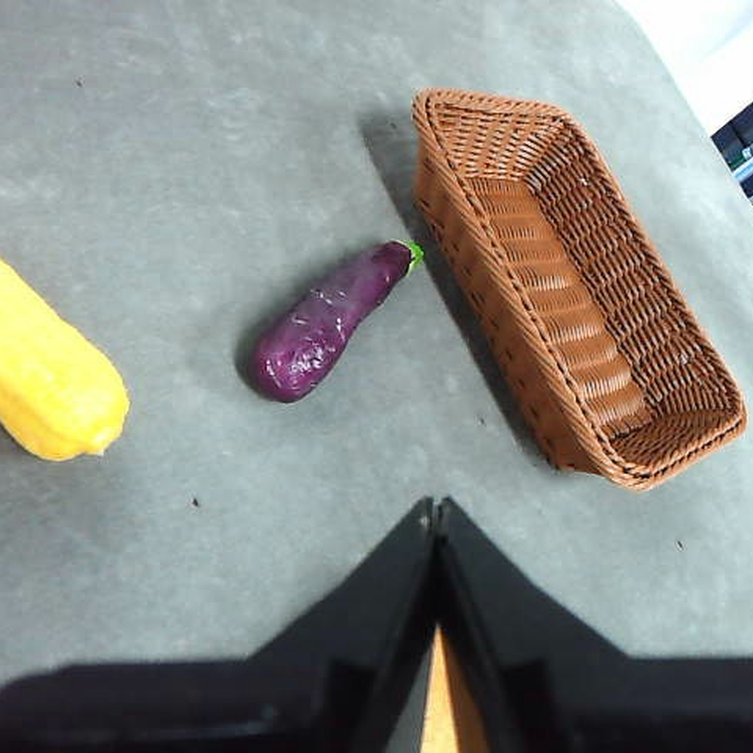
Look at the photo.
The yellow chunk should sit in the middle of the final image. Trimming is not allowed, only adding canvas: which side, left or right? left
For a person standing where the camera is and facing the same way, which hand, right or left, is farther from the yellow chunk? right
